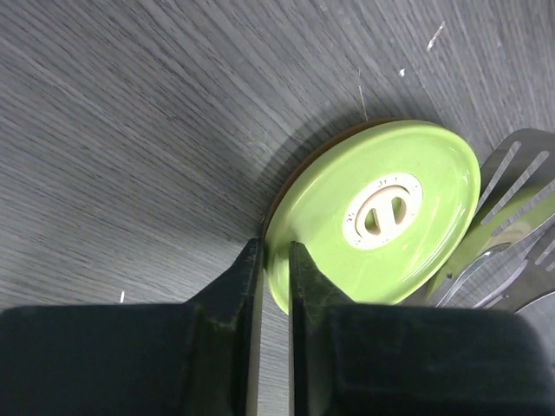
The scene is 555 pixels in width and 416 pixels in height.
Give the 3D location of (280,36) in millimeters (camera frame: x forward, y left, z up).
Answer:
(111, -1, 57)

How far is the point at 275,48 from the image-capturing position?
112mm

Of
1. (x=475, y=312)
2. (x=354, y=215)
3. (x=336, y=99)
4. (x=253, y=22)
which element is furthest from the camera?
(x=354, y=215)

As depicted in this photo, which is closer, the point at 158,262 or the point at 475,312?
the point at 475,312

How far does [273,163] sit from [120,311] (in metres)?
0.106

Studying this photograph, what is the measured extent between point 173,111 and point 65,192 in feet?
0.150

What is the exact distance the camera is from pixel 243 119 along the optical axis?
0.122 meters

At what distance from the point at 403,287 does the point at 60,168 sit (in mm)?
180

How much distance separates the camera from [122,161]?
11.4cm

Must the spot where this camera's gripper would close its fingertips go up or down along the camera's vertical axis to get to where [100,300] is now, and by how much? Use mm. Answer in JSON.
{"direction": "down", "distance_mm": 21}

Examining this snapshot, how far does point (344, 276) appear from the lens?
0.592 feet

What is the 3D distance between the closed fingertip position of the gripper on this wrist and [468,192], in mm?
103

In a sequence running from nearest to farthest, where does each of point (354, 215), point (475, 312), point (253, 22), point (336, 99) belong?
point (475, 312), point (253, 22), point (336, 99), point (354, 215)

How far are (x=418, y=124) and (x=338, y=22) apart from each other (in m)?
0.050

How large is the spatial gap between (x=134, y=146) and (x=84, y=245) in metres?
0.044

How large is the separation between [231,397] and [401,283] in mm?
159

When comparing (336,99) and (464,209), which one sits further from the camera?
(464,209)

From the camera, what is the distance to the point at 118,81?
10.1 cm

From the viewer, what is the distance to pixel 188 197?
131 mm

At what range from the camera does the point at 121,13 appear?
0.093 meters

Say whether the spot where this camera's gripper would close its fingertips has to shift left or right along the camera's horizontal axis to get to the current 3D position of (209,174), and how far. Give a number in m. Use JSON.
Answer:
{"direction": "left", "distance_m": 0.024}

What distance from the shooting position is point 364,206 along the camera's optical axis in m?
0.157

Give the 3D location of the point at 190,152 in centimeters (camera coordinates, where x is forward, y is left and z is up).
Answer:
(12.1, 3.1, 2.0)

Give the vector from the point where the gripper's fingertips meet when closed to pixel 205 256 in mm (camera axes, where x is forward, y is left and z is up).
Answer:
(0, 29, -4)

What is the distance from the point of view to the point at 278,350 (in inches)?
8.23

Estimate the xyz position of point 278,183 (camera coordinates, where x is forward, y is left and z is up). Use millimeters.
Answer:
(142, 0, 11)

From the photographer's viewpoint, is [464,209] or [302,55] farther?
[464,209]
